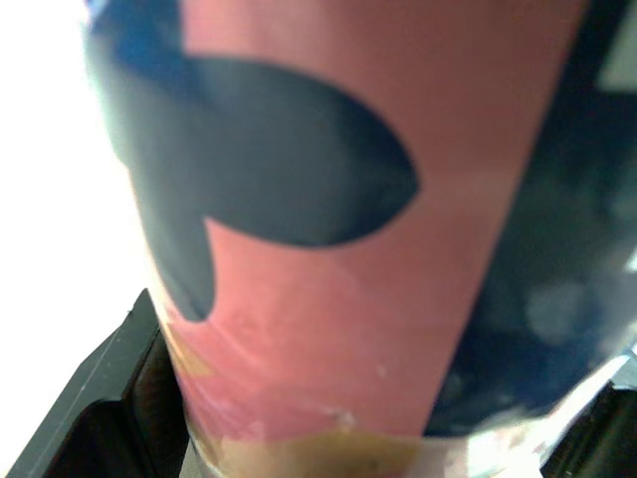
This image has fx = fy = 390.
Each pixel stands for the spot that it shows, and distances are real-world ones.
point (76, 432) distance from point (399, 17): 7 centimeters.
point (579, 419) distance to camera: 6 centimeters.
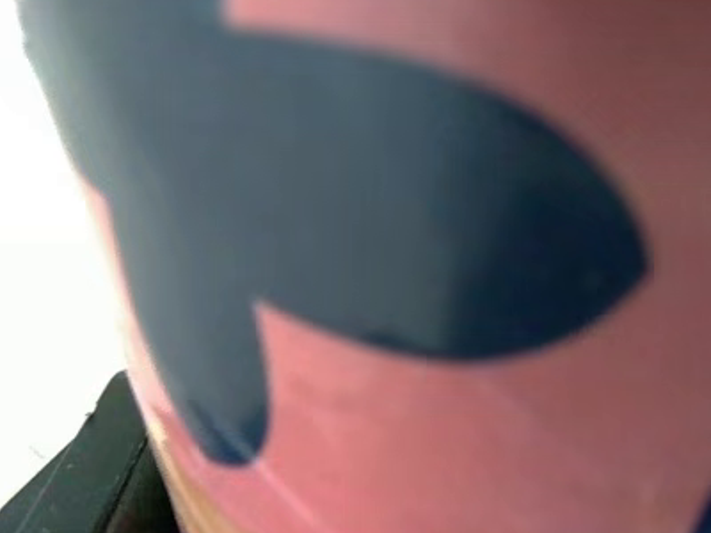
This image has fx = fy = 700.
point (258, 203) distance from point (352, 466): 2 centimeters.
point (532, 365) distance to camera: 4 centimeters.
